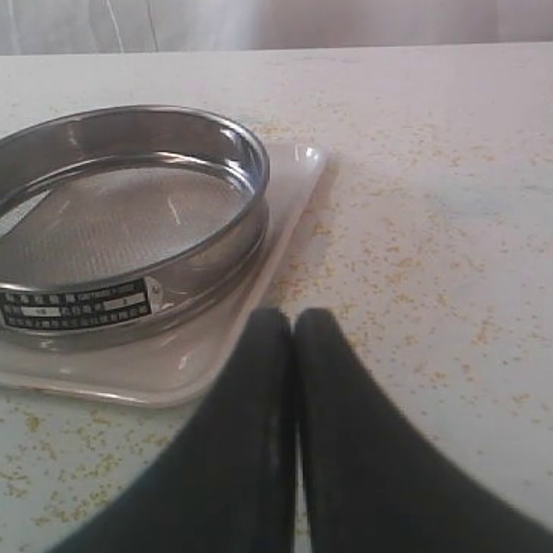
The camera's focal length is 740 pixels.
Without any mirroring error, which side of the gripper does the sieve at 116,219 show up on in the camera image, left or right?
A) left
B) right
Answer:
A
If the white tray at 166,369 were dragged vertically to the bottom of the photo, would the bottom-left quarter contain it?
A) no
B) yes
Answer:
B
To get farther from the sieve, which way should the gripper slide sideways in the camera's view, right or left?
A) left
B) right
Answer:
B
